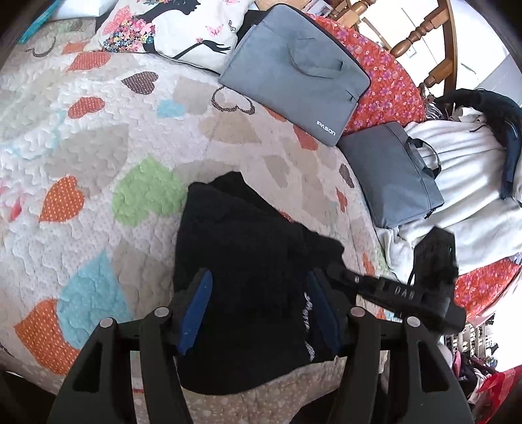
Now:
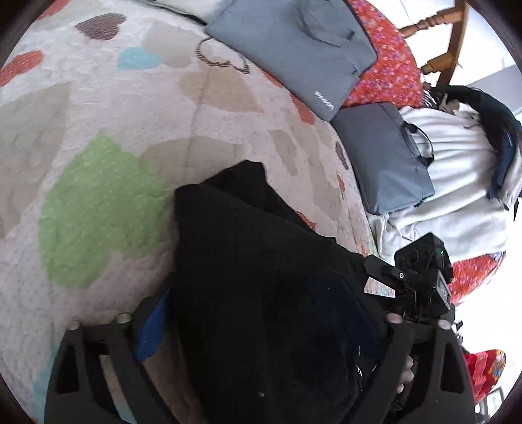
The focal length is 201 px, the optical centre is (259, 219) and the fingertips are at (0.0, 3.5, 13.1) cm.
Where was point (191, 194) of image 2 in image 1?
[197, 188]
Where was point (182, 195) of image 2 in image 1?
[191, 189]
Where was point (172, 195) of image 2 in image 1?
[187, 190]
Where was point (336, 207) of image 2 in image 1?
[331, 216]
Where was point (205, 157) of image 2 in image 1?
[211, 172]
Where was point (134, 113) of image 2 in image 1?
[168, 145]
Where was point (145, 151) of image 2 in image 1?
[175, 167]
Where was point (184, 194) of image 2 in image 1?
[191, 188]
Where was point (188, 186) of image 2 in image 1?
[196, 185]
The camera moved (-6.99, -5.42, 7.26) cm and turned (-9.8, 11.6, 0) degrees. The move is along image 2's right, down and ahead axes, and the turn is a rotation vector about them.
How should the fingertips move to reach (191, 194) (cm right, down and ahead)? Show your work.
In image 1: (197, 188)
Lens distortion: small
Corrected for the turn = (197, 188) rotated by (9.8, -11.6, 0) degrees = (145, 147)
Shift in y = 147 - 194 = -47 px
Pixels from centre = 147 - 219 = -72 px
Depth = (focal length * move down - pixels from centre * move ahead) / shift = (201 * (-5.42) - (-72) * 7.26) / (-47) = (-1089.42 - (-522.72)) / (-47) = -566.7 / (-47) = 12.1 cm
Right of the camera ~ -4.3 cm
Down from the camera ~ -1.5 cm
From the fingertips = (right, down, depth) - fingertips = (-4.3, -1.5, 12.1) - (0.0, 3.5, 13.1) = (-4.3, -5.0, -1.0) cm
Between the fingers? no
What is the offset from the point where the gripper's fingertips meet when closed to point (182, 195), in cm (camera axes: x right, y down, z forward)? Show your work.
In image 1: (191, 189)
Lens distortion: small
Corrected for the turn = (191, 189) rotated by (9.8, -11.6, 0) degrees = (137, 147)
Shift in y = 147 - 195 = -48 px
Pixels from centre = 147 - 219 = -72 px
Depth = (focal length * move down - pixels from centre * move ahead) / shift = (201 * (-5.42) - (-72) * 7.26) / (-48) = (-1089.42 - (-522.72)) / (-48) = -566.7 / (-48) = 11.8 cm
Right of the camera ~ -4.8 cm
Down from the camera ~ -1.5 cm
From the fingertips = (right, down, depth) - fingertips = (-4.8, -1.5, 11.8) - (0.0, 3.5, 13.1) = (-4.8, -5.0, -1.3) cm
Between the fingers? no
